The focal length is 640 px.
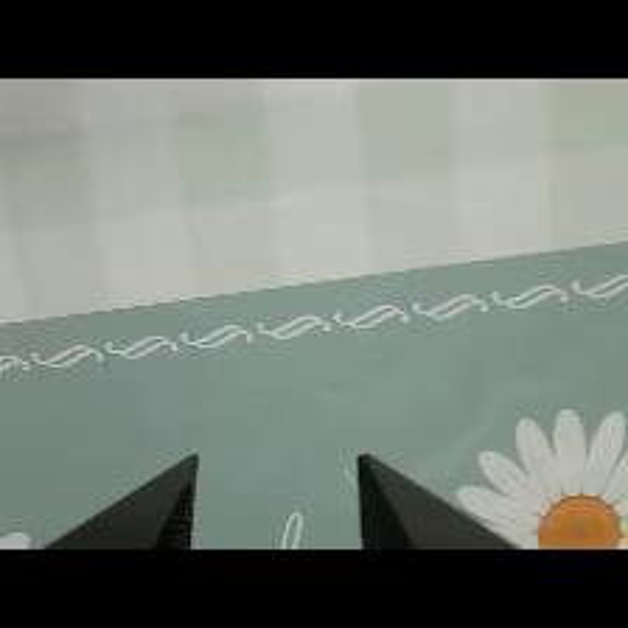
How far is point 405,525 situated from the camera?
151mm

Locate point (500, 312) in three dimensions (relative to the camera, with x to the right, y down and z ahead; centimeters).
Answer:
(10.3, -1.6, 29.1)

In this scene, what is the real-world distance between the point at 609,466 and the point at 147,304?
0.227m

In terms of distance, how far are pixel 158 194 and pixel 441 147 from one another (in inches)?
5.03

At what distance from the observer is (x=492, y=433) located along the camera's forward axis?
301 mm

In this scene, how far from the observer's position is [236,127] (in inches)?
11.20

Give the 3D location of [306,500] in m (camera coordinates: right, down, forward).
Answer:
(0.017, 0.074, 0.312)

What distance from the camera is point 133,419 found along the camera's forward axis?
30.9cm

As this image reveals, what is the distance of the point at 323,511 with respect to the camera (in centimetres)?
31.2

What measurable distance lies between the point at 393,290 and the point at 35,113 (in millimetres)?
180

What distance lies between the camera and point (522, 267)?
28.7 cm

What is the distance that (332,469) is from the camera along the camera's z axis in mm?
308

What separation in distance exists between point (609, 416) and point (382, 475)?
171 mm

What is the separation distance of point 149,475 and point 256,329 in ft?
0.293

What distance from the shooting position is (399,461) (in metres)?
0.306

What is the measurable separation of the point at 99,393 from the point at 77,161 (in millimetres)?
108

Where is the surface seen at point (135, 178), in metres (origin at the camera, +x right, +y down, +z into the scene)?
(-0.062, -0.077, 0.291)

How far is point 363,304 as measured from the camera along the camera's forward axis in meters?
0.294
